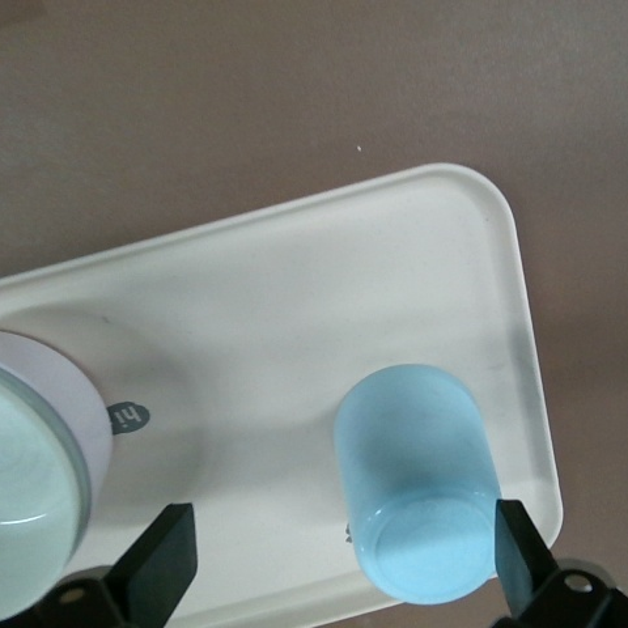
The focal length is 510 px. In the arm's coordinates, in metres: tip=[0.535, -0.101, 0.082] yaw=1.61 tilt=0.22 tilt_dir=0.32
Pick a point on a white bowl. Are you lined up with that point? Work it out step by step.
White bowl: at (21, 470)
Where the gripper would land: (346, 399)
Error right in the picture ≈ -0.150 m
Error up in the picture ≈ -0.023 m
Picture right, in the arm's axes = (cos(yaw), sin(yaw)) = (cos(1.61), sin(1.61)) = (-0.039, 0.999)
Picture up, in the arm's axes = (-sin(yaw), cos(yaw)) = (-0.999, -0.039)
Move = error right × picture right + error up × picture up = -0.150 × (-0.039, 0.999) + (-0.023) × (-0.999, -0.039) = (0.029, -0.149) m
Target = tip + move = (0.535, -0.101) + (0.029, -0.149) = (0.564, -0.250) m
Length of the move = √(0.029² + (-0.149)²) = 0.152 m
Lined up (within 0.02 m)? 0.152 ≥ 0.02, so no
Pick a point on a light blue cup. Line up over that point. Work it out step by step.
Light blue cup: at (419, 480)
Where the gripper would land: (346, 399)
Error right in the picture ≈ 0.025 m
Error up in the picture ≈ 0.004 m
Picture right, in the arm's axes = (cos(yaw), sin(yaw)) = (cos(1.61), sin(1.61)) = (-0.039, 0.999)
Picture up, in the arm's axes = (-sin(yaw), cos(yaw)) = (-0.999, -0.039)
Move = error right × picture right + error up × picture up = 0.025 × (-0.039, 0.999) + 0.004 × (-0.999, -0.039) = (-0.005, 0.025) m
Target = tip + move = (0.535, -0.101) + (-0.005, 0.025) = (0.530, -0.076) m
Length of the move = √((-0.005)² + 0.025²) = 0.025 m
Lined up already (within 0.02 m)? 0.025 ≥ 0.02, so no
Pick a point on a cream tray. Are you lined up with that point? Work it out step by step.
Cream tray: at (514, 261)
Where the gripper would land: (346, 399)
Error right in the picture ≈ 0.081 m
Error up in the picture ≈ 0.063 m
Picture right, in the arm's axes = (cos(yaw), sin(yaw)) = (cos(1.61), sin(1.61)) = (-0.039, 0.999)
Picture up, in the arm's axes = (-sin(yaw), cos(yaw)) = (-0.999, -0.039)
Move = error right × picture right + error up × picture up = 0.081 × (-0.039, 0.999) + 0.063 × (-0.999, -0.039) = (-0.066, 0.078) m
Target = tip + move = (0.535, -0.101) + (-0.066, 0.078) = (0.469, -0.023) m
Length of the move = √((-0.066)² + 0.078²) = 0.102 m
Lined up (within 0.02 m)? 0.102 ≥ 0.02, so no
